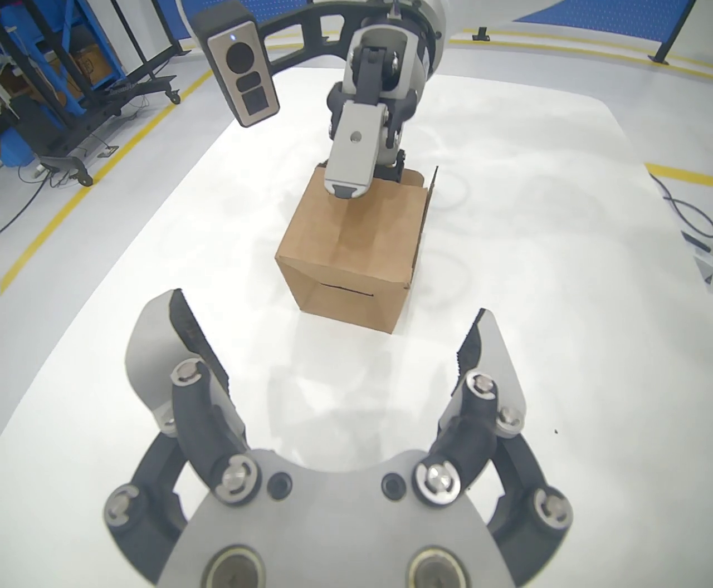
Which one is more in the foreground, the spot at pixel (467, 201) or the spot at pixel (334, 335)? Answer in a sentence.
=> It's the spot at pixel (334, 335).
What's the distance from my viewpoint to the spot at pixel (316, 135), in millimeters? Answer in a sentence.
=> It's about 372 mm away.
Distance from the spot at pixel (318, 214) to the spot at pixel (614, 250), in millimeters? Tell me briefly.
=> Looks like 298 mm.
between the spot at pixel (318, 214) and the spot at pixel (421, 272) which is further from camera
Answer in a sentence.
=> The spot at pixel (421, 272) is the farther one.
